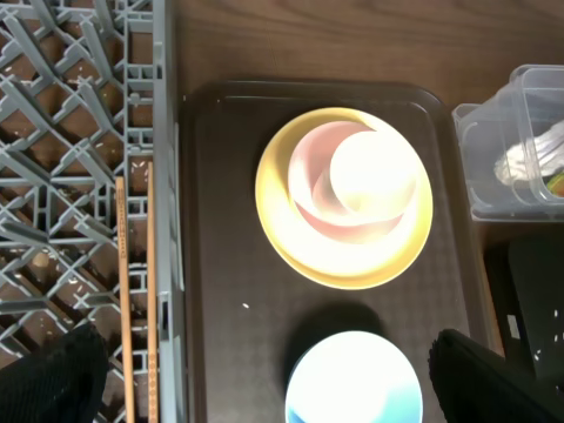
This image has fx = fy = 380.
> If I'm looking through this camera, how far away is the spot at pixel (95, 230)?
The range from the camera to the spot at pixel (95, 230) is 32.4 centimetres.
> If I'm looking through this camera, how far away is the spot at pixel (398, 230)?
The range from the camera to the spot at pixel (398, 230) is 39.1 centimetres.
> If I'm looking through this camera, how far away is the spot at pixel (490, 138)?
The range from the camera to the spot at pixel (490, 138) is 39.1 centimetres.
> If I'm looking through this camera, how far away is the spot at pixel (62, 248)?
The range from the camera to the spot at pixel (62, 248) is 32.3 centimetres.
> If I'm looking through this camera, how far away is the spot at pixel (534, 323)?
The range from the camera to the spot at pixel (534, 323) is 41.9 centimetres.
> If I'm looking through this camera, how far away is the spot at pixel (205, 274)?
The range from the camera to the spot at pixel (205, 274) is 35.2 centimetres.
